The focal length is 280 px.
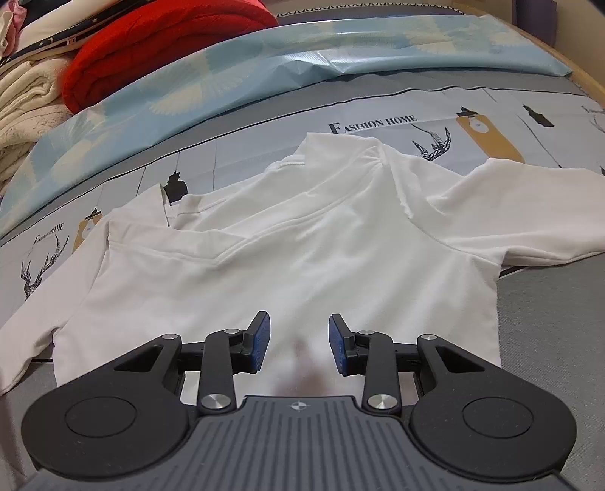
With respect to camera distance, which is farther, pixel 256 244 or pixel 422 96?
pixel 422 96

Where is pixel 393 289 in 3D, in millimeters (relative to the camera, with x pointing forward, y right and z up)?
(231, 80, -30)

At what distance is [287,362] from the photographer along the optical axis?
214 mm

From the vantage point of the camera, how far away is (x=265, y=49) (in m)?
0.49

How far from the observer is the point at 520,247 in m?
0.21

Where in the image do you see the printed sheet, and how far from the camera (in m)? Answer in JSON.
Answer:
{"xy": [416, 110], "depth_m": 0.356}

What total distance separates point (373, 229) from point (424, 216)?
5.3cm

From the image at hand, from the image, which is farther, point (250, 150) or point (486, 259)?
point (250, 150)

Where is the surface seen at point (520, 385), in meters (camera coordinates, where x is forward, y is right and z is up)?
(0.051, 0.058, -0.035)

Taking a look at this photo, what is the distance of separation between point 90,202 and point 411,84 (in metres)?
0.60

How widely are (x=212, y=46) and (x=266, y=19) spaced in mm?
143

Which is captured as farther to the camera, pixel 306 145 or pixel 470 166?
pixel 306 145

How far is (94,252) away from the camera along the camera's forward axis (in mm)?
326

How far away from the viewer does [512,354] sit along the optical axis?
0.18 meters

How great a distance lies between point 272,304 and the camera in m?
0.24

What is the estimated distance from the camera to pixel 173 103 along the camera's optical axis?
0.46m

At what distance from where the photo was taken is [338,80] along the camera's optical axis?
1.418 ft

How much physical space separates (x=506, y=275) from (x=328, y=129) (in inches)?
11.33

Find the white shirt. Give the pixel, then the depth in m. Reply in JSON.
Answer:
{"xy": [303, 242], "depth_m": 0.273}
